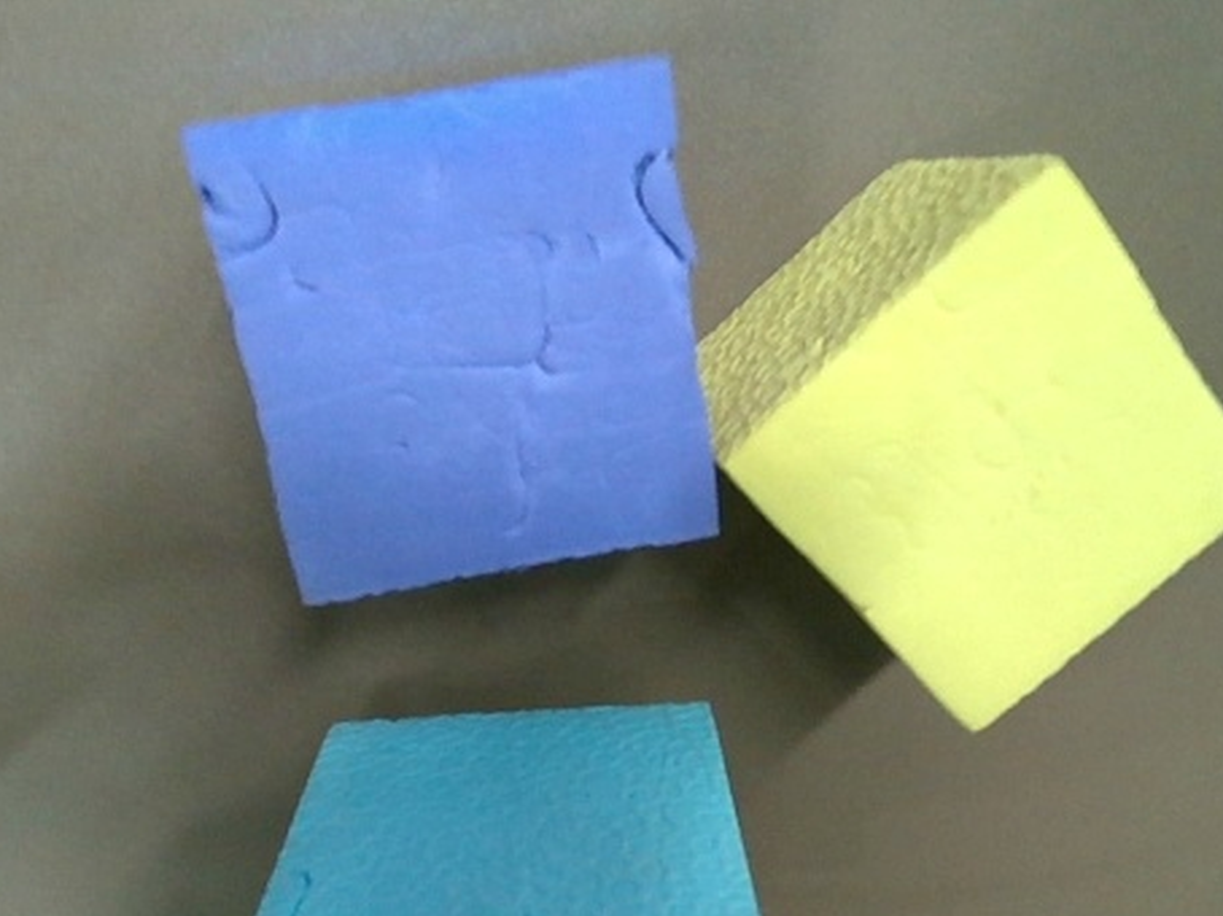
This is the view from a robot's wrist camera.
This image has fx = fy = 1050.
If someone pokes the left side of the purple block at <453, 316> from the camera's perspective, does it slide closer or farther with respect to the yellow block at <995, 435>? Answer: Closer
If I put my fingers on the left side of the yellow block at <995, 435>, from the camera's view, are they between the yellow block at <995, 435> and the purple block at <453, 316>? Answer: Yes
